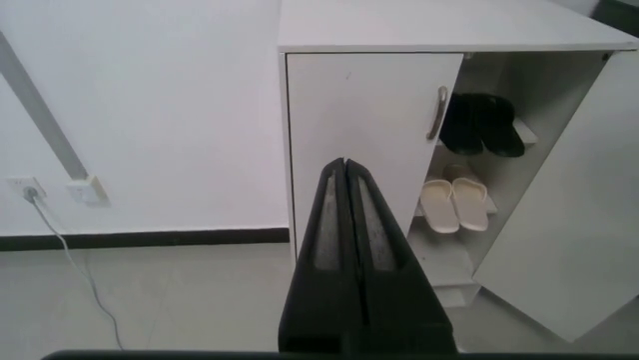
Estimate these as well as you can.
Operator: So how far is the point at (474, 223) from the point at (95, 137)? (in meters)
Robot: 0.967
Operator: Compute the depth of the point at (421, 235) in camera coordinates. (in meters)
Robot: 1.028
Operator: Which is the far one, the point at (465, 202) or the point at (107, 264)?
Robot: point at (107, 264)
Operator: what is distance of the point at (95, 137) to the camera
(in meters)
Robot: 0.843
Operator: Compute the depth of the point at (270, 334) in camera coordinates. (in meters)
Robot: 0.949
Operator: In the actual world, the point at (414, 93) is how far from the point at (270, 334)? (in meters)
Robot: 0.783
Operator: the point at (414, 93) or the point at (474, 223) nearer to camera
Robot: point at (414, 93)
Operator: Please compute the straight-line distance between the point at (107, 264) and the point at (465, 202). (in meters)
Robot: 1.122
